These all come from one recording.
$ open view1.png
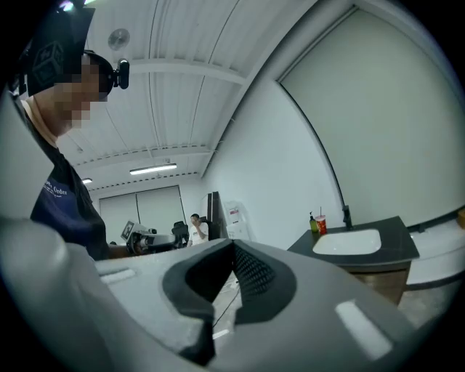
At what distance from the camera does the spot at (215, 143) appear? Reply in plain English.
Maybe 7.9 feet.
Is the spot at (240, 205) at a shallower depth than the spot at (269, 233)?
no
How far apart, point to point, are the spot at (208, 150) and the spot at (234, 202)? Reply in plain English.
Roughly 5.0 feet in a straight line.
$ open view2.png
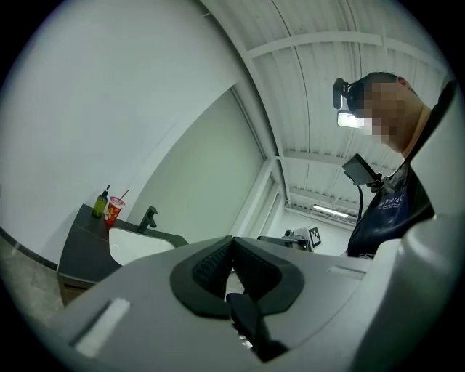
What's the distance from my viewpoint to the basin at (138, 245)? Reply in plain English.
Maybe 1.5 feet.
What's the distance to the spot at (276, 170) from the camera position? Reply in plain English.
The spot at (276, 170) sits about 8.4 feet away.
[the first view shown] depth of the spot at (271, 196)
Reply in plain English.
The camera is 4.6 feet from the spot at (271, 196).
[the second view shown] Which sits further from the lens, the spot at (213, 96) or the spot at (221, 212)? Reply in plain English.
The spot at (221, 212).
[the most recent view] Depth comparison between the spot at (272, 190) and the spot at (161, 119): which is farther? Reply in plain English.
the spot at (272, 190)
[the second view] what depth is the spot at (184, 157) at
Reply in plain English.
Looks like 3.2 feet.
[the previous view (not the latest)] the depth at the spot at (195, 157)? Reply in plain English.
Looks like 10.3 feet.
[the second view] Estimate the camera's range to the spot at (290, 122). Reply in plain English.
Roughly 5.2 feet from the viewpoint.
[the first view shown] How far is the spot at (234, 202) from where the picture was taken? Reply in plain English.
Its depth is about 6.9 feet.
